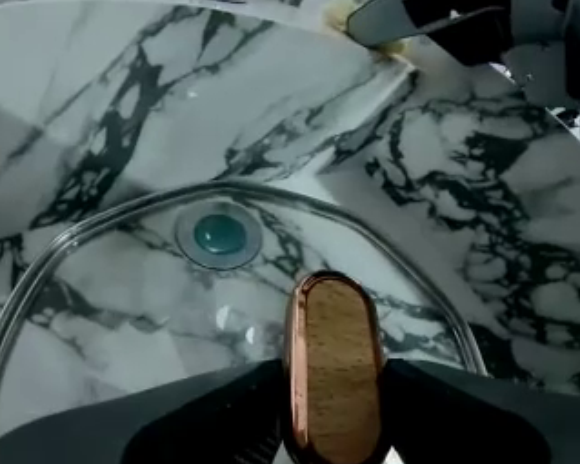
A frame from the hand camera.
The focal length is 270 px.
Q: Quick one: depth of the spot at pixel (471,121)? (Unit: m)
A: 0.203
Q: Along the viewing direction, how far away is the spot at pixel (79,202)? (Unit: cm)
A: 15.6
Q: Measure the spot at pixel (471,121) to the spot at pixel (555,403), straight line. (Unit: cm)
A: 24.1
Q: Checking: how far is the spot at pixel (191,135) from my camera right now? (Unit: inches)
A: 6.6
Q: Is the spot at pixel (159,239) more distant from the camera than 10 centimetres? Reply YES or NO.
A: YES
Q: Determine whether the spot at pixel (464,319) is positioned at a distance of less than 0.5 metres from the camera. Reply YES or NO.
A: YES
